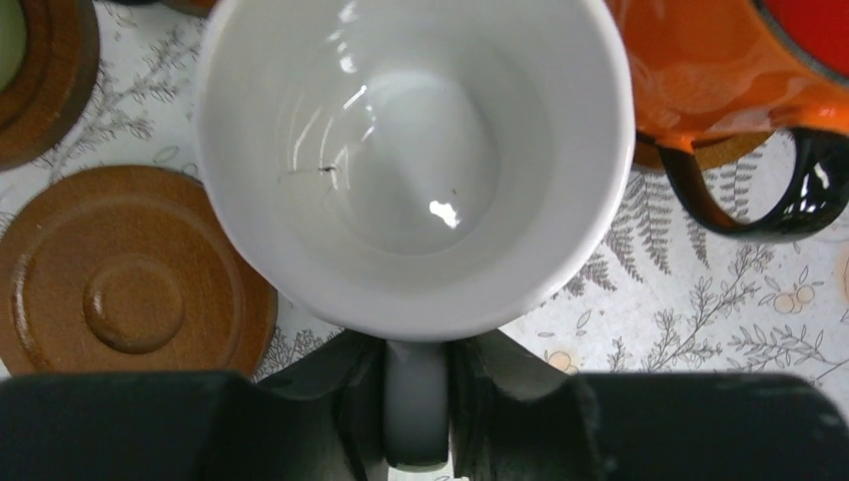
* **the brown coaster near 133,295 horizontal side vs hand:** left
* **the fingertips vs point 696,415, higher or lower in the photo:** higher
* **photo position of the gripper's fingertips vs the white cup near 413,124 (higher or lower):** lower
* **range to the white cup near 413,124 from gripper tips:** 6.0 centimeters
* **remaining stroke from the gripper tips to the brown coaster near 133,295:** 1.4 centimeters
